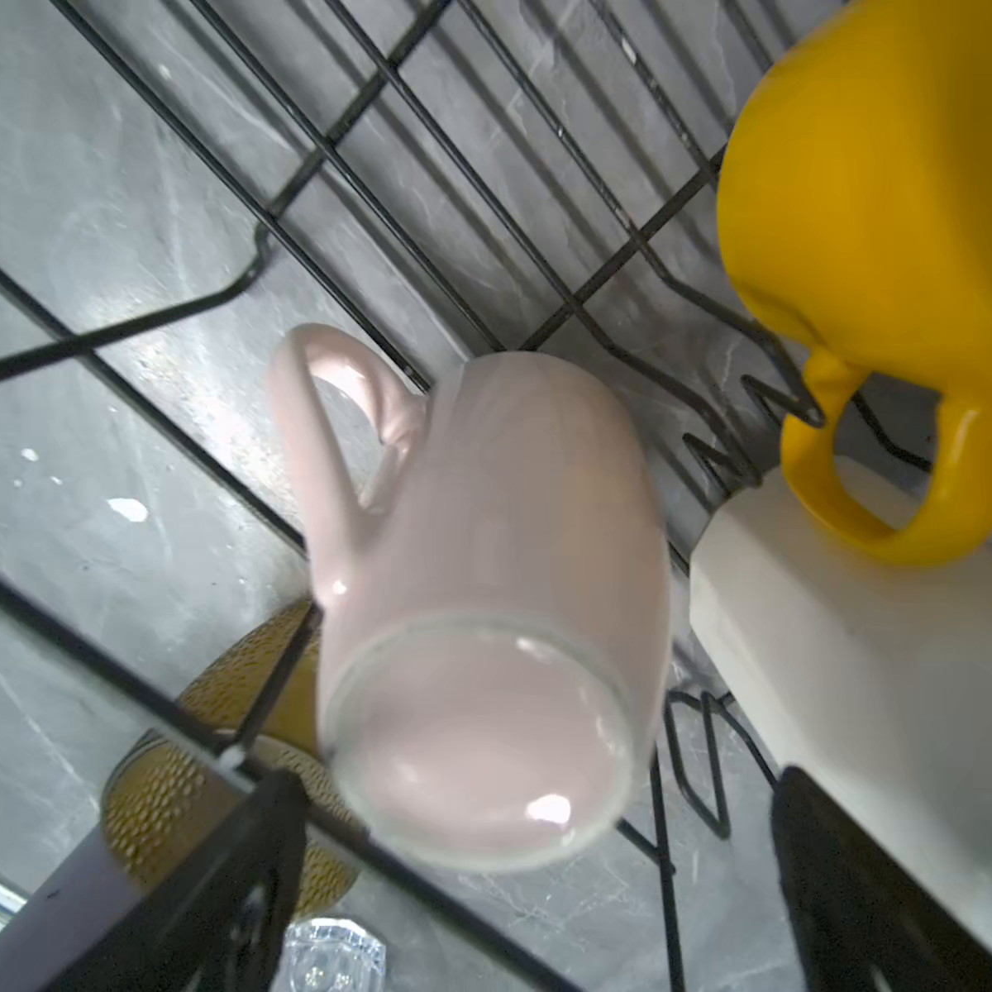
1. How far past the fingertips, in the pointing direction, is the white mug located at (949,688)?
18 mm or so.
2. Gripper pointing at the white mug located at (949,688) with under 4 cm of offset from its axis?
No
